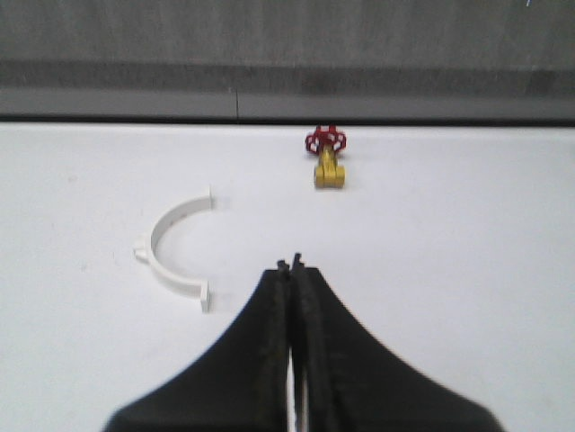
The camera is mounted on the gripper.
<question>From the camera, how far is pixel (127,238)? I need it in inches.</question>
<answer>18.0 in</answer>
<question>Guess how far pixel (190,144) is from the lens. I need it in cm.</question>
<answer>57.6 cm</answer>
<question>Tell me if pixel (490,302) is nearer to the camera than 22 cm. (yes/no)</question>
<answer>No</answer>
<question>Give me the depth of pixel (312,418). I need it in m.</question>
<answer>0.071 m</answer>
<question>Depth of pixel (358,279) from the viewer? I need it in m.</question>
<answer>0.424 m</answer>
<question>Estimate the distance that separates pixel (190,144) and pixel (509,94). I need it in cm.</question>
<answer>42.8 cm</answer>
